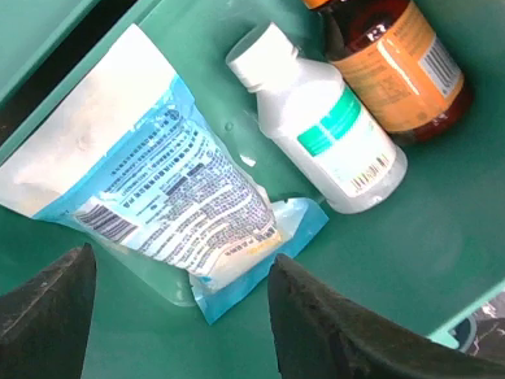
From end to end, how long is the white bottle at pixel column 312, row 114?
(A) 10.4 cm (B) 5.9 cm
Answer:
A
Can the hand, opened 9.2 cm, get around the white bottle at pixel column 312, row 114?
(A) No (B) Yes
Answer:
B
Distance of the brown bottle at pixel column 383, row 47 from the lens?
(A) 22.1 cm (B) 12.5 cm
Answer:
A
